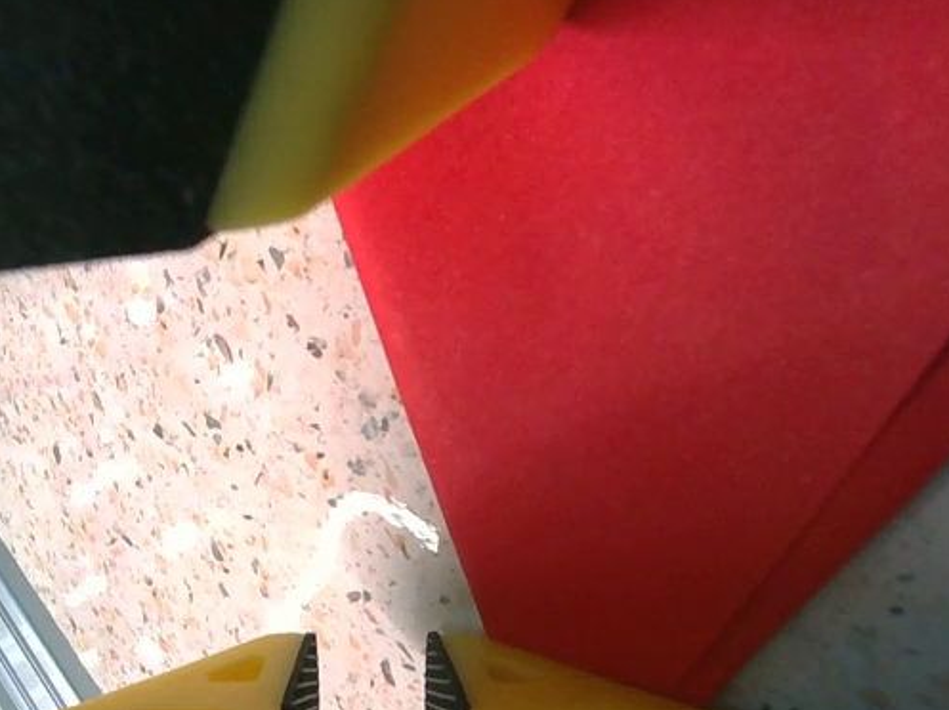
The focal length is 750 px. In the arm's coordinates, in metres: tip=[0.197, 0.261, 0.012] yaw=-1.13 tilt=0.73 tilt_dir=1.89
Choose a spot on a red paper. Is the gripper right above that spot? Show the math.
Red paper: at (663, 275)
Where the gripper would land: (416, 637)
Error right in the picture: about 0.027 m
Error up in the picture: about 0.053 m
Picture right, in the arm's axes = (cos(yaw), sin(yaw)) = (cos(-1.13), sin(-1.13)) = (0.427, -0.904)
Picture up, in the arm's axes = (-sin(yaw), cos(yaw)) = (0.904, 0.427)
Move = error right * picture right + error up * picture up = 0.027 * (0.427, -0.904) + 0.053 * (0.904, 0.427) = (0.059, -0.002) m
New position = tip + move = (0.197, 0.261) + (0.059, -0.002) = (0.256, 0.259) m
Distance to move = sqrt(0.059^2 + (-0.002)^2) = 0.059 m
Lined up (within 0.02 m)? 0.059 >= 0.02, so no
